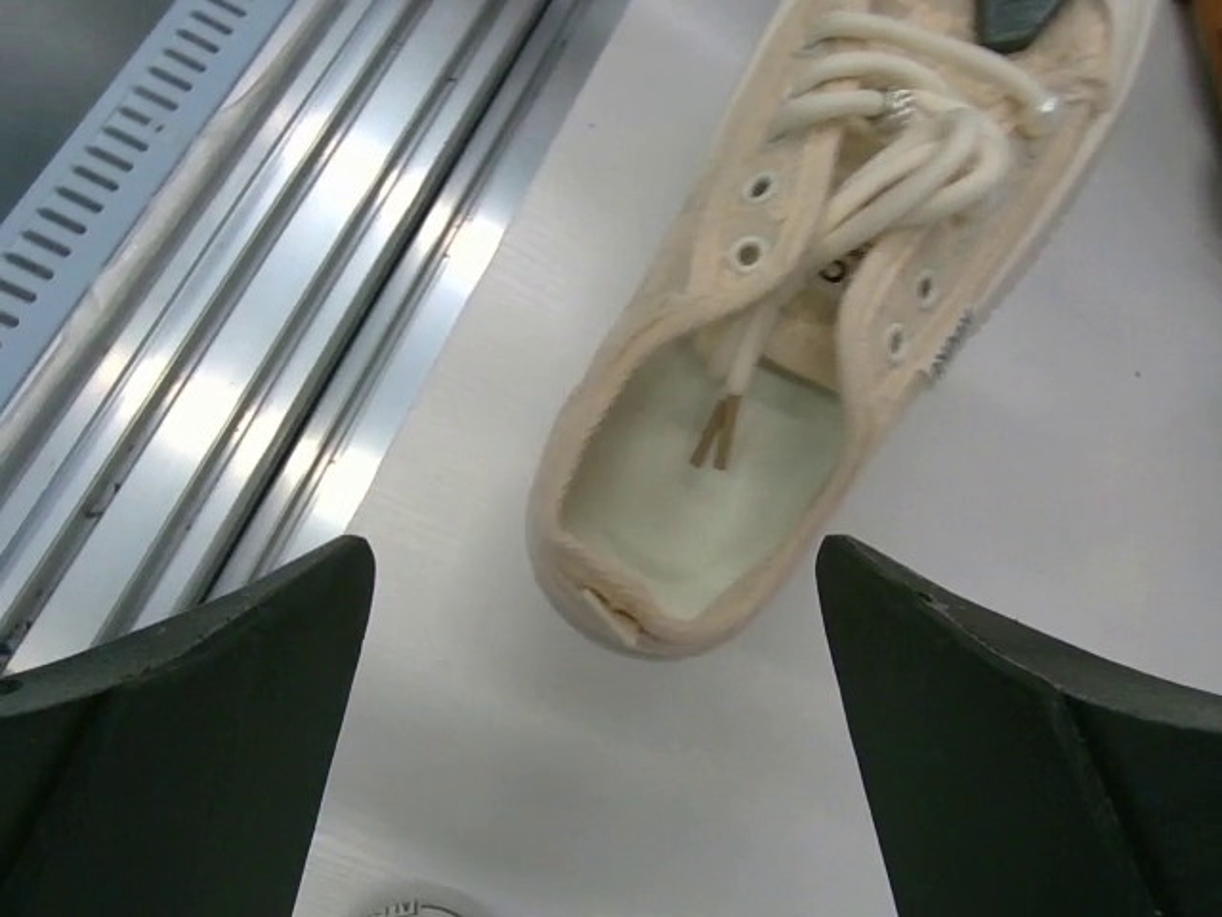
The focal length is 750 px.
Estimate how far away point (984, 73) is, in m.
0.17
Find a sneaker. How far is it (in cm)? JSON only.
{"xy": [905, 142], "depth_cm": 15.8}
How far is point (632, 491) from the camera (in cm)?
18.7
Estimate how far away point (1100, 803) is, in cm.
6.6
